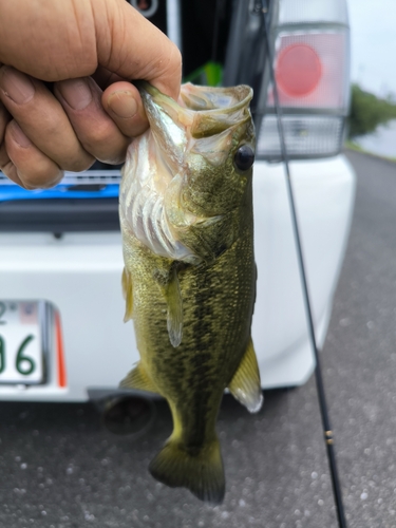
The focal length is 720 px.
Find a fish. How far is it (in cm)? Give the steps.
Position in the image: (192, 271)
Edge pixels: (189, 85), (202, 500)
Span in pixels = √((202 - 189)² + (500 - 85)²) = 415 px
Real span ≈ 23.5 cm
Distance = focal length · real span / span in pixels = 720 · 23.5 / 415 = 40.8 cm
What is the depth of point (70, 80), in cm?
36.3
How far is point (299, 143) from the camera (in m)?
0.578
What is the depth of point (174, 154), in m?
0.376
